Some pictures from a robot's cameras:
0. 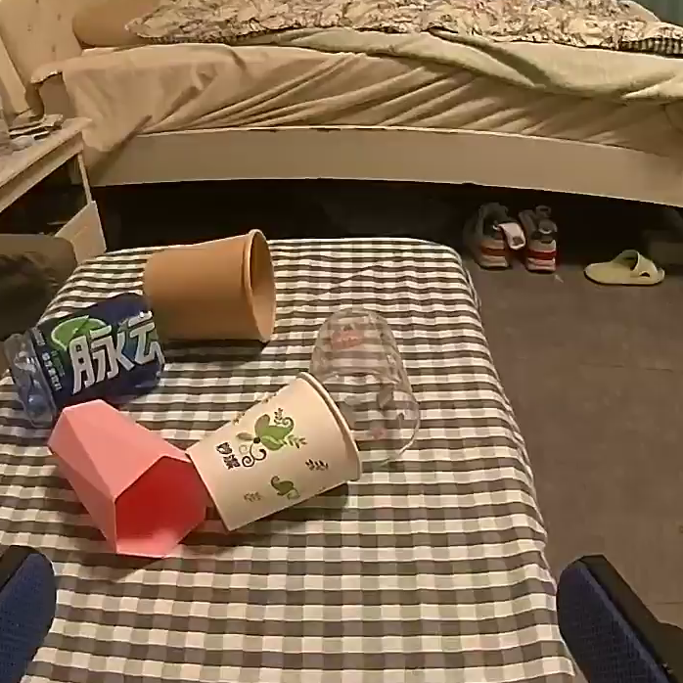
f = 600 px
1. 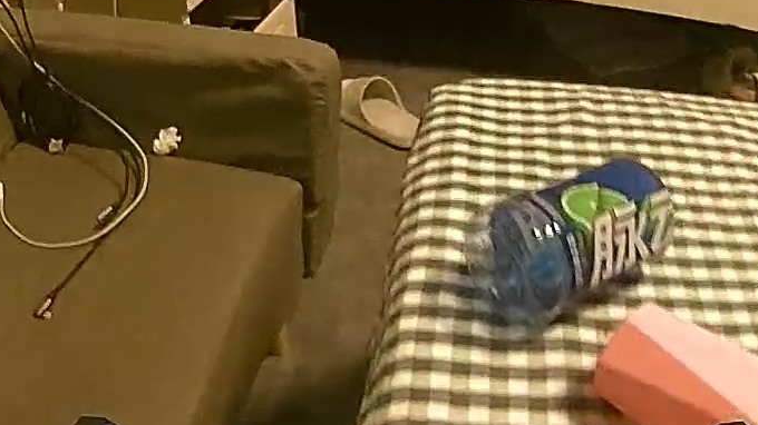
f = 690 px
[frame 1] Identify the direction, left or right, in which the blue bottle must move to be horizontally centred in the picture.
left
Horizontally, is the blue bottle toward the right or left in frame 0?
left
